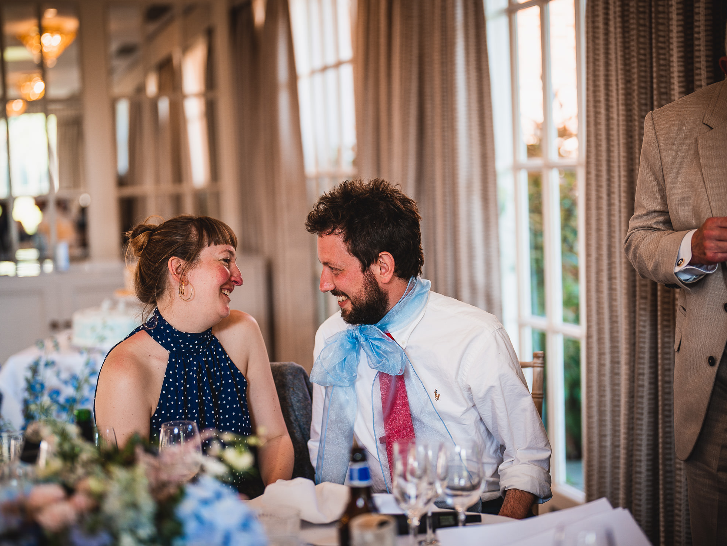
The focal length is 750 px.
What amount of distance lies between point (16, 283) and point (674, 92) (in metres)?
4.38

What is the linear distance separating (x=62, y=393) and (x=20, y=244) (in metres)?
2.70

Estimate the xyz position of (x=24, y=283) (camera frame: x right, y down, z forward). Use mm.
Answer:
(-2298, 72, 5098)

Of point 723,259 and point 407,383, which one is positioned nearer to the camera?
point 723,259

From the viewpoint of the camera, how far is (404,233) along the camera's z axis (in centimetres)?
199

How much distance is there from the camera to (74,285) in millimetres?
5190

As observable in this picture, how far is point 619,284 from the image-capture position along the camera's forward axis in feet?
8.23

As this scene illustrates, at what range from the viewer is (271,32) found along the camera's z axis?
5.10 meters

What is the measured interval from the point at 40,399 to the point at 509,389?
167cm

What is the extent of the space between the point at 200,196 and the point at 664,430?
4249 mm

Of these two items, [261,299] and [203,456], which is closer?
[203,456]

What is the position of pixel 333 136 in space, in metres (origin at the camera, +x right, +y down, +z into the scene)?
(-0.18, -0.84, 4.63)

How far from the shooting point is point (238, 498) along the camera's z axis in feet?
4.54

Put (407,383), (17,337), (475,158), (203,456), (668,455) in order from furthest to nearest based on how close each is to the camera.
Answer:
(17,337)
(475,158)
(668,455)
(407,383)
(203,456)

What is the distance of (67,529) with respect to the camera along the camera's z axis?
2.99ft

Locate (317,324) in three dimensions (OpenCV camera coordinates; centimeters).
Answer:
(-30, 34, 497)

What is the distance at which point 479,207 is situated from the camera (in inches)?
127

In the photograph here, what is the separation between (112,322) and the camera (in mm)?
3488

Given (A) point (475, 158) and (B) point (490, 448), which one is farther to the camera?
(A) point (475, 158)

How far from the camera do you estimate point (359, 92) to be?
13.2ft

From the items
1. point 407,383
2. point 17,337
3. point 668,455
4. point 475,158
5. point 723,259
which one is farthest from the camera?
point 17,337

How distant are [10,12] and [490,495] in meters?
5.17

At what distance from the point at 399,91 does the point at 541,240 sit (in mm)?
1027
